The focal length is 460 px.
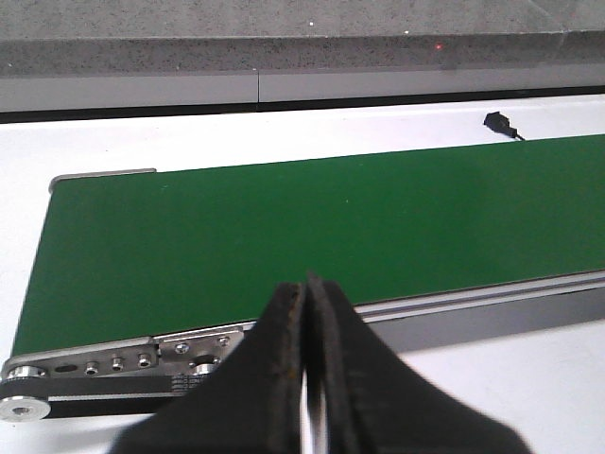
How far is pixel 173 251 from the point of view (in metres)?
0.321

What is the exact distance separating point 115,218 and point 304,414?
0.791 feet

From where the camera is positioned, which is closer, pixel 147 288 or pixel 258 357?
pixel 258 357

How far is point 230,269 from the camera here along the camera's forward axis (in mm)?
312

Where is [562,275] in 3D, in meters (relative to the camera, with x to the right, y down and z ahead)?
(0.180, 0.048, 0.325)

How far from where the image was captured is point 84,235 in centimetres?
32.7

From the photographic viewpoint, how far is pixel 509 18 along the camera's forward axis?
1.926 ft

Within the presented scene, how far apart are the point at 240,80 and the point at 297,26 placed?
8.9 cm

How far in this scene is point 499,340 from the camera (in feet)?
1.187

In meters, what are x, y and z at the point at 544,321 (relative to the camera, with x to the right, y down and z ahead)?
(0.193, 0.092, 0.373)

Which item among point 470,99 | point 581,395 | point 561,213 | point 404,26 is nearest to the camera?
point 581,395

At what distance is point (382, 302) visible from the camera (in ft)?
0.986

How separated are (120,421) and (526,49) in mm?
581

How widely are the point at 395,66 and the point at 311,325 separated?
1.646 ft

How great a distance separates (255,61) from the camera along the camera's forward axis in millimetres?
526

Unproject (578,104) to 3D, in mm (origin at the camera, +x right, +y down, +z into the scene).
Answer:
(372, -137, 633)

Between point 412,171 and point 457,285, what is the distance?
4.72 inches

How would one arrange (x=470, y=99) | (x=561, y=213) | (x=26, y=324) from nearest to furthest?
1. (x=26, y=324)
2. (x=561, y=213)
3. (x=470, y=99)

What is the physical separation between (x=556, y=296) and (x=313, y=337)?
0.972 feet

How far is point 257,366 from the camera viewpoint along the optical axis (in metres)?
0.078

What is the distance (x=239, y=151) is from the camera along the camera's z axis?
1.682 ft

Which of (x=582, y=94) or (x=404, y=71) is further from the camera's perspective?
(x=582, y=94)

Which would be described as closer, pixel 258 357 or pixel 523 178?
pixel 258 357
